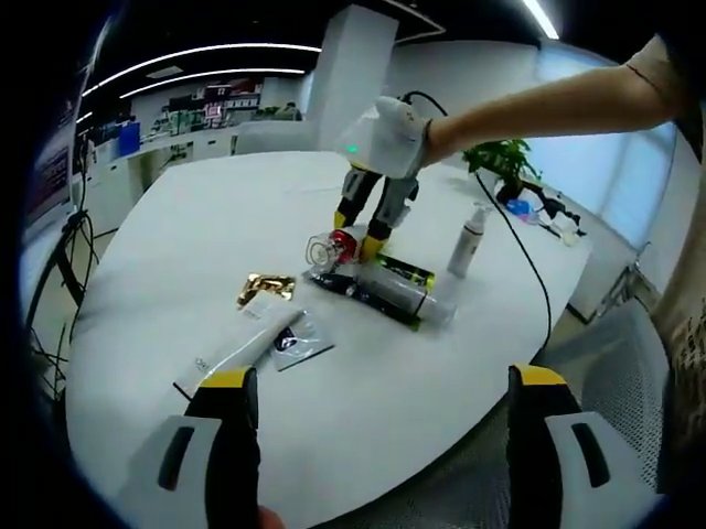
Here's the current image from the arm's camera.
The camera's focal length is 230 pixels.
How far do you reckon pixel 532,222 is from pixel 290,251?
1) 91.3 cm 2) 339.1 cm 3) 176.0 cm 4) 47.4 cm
1) 91.3 cm
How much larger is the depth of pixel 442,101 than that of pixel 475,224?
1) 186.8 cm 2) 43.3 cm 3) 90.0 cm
1) 186.8 cm
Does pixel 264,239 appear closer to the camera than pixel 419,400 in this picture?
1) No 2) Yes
1) No
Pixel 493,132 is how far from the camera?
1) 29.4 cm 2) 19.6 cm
2) 19.6 cm
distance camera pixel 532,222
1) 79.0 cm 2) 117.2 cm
1) 79.0 cm
